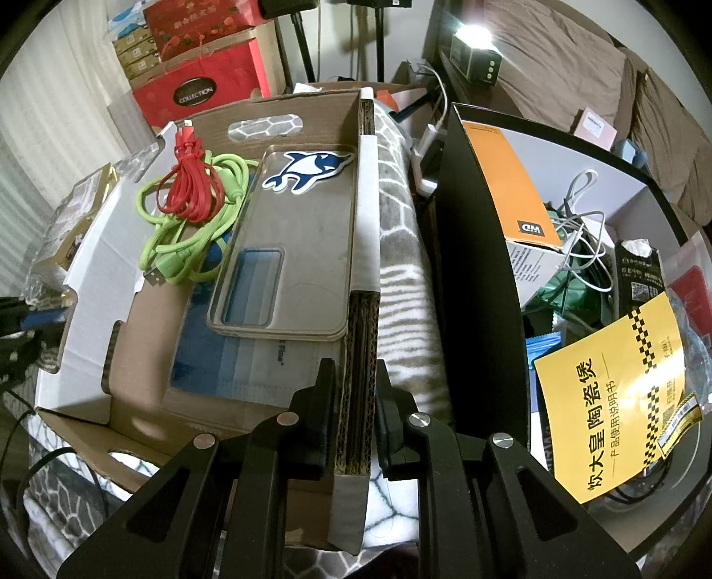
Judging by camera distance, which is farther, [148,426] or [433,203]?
[433,203]

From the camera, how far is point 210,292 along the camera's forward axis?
0.15m

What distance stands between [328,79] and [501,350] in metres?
1.10

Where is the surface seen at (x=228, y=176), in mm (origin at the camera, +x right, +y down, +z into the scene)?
(-91, -90, 179)

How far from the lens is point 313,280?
151mm

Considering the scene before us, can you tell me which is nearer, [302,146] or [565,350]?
[565,350]

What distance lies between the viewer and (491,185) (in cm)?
13.2

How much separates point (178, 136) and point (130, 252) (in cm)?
9.5

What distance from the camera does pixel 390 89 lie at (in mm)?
568

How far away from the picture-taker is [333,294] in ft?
0.48

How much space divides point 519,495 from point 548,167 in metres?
0.28

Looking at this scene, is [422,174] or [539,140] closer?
[539,140]

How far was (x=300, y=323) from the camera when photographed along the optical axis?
0.14 m

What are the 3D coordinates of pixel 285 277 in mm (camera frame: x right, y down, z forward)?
(-36, -11, 153)

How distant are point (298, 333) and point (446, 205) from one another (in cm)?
16.5

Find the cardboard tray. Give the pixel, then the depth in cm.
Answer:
(356, 356), 8.5 cm

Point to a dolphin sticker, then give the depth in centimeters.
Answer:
(307,169), 19.4 centimeters

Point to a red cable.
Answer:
(189, 187)

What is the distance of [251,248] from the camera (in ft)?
0.54

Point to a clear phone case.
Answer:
[289, 250]

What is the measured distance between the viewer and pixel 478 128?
0.17 metres

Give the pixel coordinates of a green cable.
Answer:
(187, 250)
